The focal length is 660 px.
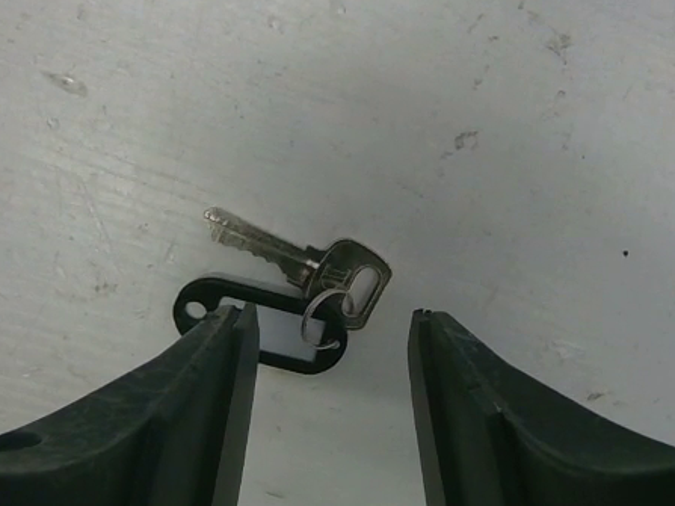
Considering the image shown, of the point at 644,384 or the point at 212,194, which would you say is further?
the point at 644,384

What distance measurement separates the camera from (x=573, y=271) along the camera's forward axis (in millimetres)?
185

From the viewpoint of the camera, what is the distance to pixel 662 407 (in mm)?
201

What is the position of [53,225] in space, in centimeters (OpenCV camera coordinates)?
(-7.5, -0.7, 17.3)

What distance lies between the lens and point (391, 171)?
174mm

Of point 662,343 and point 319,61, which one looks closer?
point 319,61

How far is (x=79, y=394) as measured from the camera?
0.188m

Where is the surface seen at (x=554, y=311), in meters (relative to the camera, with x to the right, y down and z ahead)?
(0.063, 0.017, 0.189)

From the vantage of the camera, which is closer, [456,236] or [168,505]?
[168,505]

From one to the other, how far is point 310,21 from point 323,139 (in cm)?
2.9

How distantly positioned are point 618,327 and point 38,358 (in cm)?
16.7

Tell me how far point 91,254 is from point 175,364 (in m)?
0.085

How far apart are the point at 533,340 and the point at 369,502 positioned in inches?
2.82

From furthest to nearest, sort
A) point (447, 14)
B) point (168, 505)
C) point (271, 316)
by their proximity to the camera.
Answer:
point (271, 316) > point (447, 14) > point (168, 505)

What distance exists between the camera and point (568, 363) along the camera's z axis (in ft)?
0.637

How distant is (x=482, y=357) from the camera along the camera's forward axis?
0.109 m

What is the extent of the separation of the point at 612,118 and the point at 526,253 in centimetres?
4.3

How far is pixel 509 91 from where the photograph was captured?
0.169 metres

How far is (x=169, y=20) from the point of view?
0.523 feet

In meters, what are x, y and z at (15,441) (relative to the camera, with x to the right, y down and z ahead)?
(-0.037, 0.022, 0.075)

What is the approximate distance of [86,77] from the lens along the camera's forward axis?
0.532 feet

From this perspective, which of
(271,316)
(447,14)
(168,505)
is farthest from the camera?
(271,316)

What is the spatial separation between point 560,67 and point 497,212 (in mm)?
41
